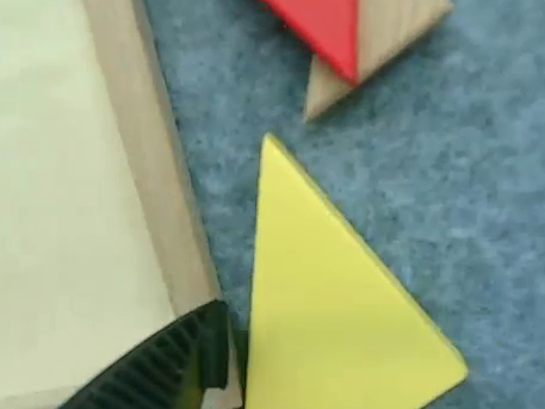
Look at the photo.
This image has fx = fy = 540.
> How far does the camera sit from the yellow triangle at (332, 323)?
About 0.116 meters from the camera.
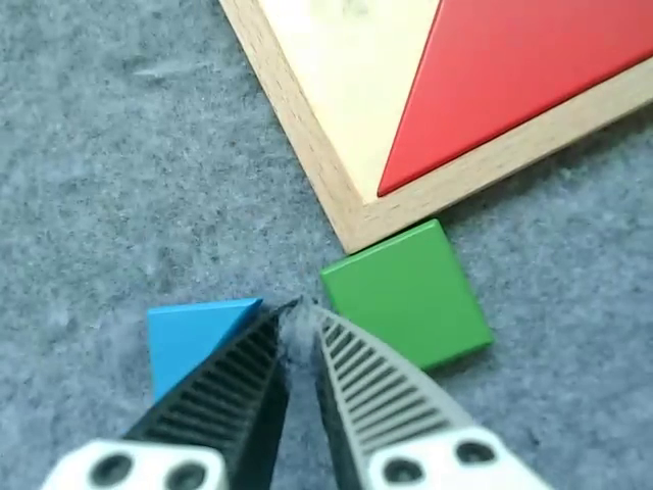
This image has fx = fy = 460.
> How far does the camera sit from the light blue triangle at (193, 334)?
About 0.130 meters from the camera.
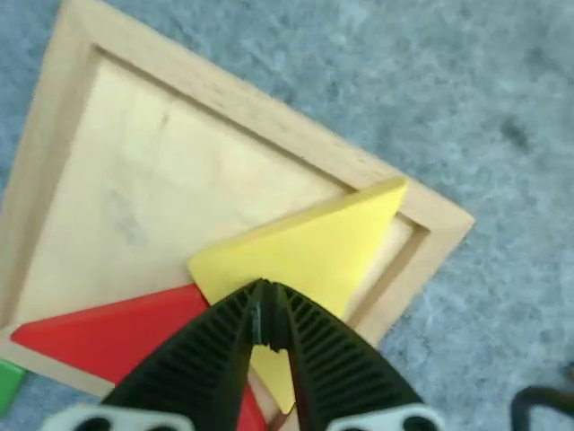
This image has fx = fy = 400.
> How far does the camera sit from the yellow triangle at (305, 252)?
About 0.122 meters from the camera.
